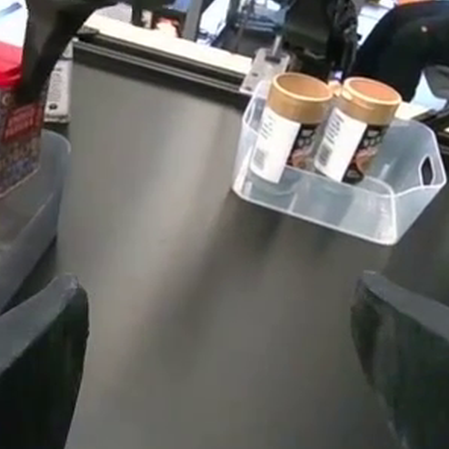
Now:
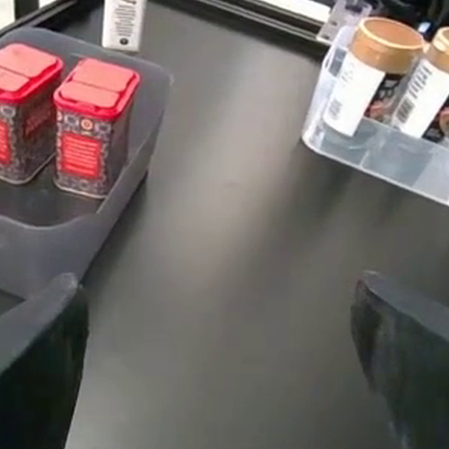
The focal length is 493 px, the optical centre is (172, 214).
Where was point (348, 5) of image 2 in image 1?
[267, 56]
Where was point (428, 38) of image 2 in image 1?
[340, 85]
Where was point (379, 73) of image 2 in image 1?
[295, 124]
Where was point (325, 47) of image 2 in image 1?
[247, 99]
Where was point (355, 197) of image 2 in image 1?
[288, 241]
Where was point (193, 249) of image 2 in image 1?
[132, 308]
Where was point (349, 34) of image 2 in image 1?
[265, 89]
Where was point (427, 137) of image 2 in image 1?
[346, 179]
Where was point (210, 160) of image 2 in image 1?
[144, 216]
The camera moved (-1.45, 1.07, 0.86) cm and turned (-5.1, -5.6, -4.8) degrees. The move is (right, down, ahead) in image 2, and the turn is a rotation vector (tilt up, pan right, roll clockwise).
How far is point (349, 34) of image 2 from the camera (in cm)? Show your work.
Same point in image 1: (265, 89)
Lens distortion: small
With the camera's turn undone = (265, 89) rotated by (5.1, 5.6, 4.8) degrees = (332, 48)
Parallax in x = 332 - 349 = -17 px
Pixels from centre = 332 - 172 = 160 px
Depth = (focal length * move right - pixels from centre * move ahead) / parallax = (493 * (-1.45) - 160 * 0.86) / (-17) = (-714.85 - 137.6) / (-17) = -852.45 / (-17) = 50.1 cm
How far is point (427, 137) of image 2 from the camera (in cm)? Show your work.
Same point in image 1: (346, 179)
Lens distortion: small
With the camera's turn undone = (346, 179) rotated by (5.1, 5.6, 4.8) degrees = (409, 150)
Parallax in x = 409 - 427 = -18 px
Pixels from centre = 409 - 172 = 237 px
Depth = (focal length * move right - pixels from centre * move ahead) / parallax = (493 * (-1.45) - 237 * 0.86) / (-18) = (-714.85 - 203.82) / (-18) = -918.67 / (-18) = 51.0 cm
